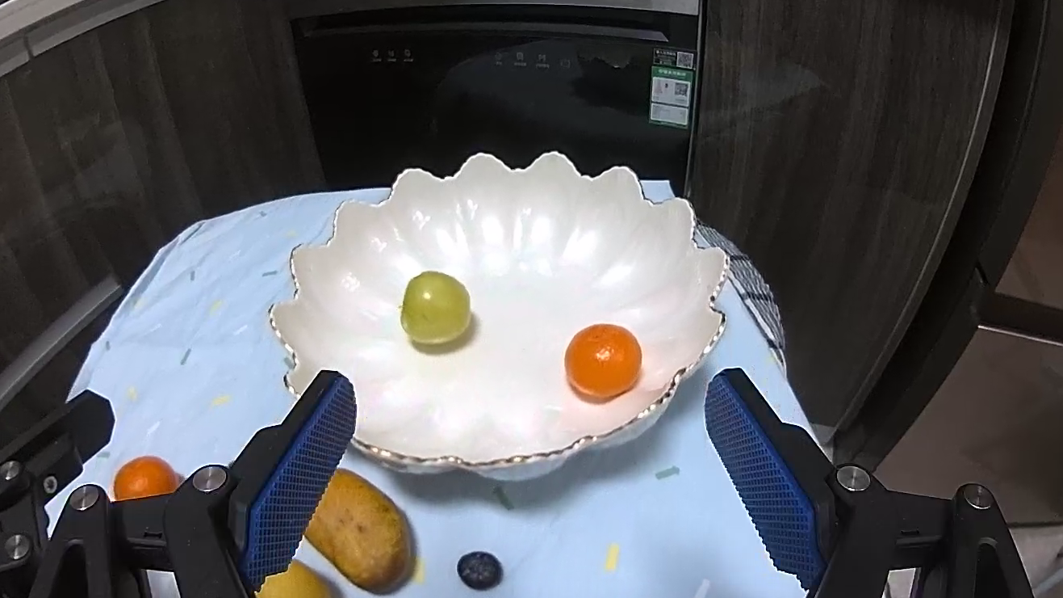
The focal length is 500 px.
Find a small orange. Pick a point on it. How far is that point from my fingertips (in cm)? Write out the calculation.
Where the fingertips would meet: pixel (533, 373), depth ≈ 12.9 cm
Small orange: pixel (604, 356), depth ≈ 26.9 cm
Forward = object depth - fingertip depth = 26.9 - 12.9 = 14.0 cm
Right of the fingertips ≈ 4.1 cm
Down from the fingertips ≈ 3.0 cm
Straight-line distance = √(forward² + right² + down²) = √(14.0² + 4.1² + 3.0²) = 14.9 cm
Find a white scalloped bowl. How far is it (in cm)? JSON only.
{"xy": [555, 250], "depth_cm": 39.6}
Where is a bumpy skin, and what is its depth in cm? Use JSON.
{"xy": [358, 531], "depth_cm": 19.5}
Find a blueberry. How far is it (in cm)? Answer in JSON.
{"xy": [479, 571], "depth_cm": 19.6}
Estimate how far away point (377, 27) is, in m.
0.60
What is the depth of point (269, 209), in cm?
49.8
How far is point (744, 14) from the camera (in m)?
0.42
